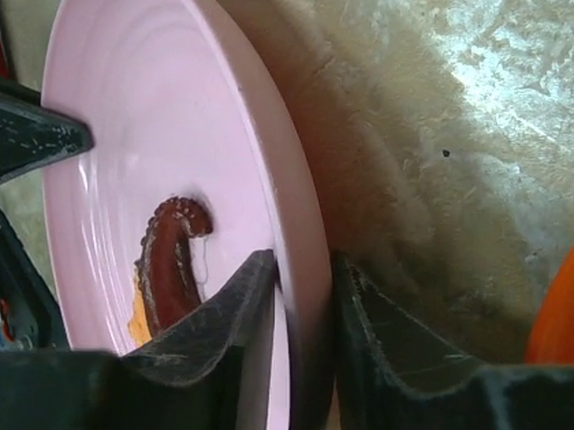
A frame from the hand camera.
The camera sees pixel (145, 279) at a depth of 196 mm.
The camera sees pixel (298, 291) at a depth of 110 mm.
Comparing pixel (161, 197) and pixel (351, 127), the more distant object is pixel (161, 197).
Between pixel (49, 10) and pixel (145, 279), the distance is 165 mm.
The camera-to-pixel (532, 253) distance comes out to 110 mm.
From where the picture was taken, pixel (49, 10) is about 273 mm away.
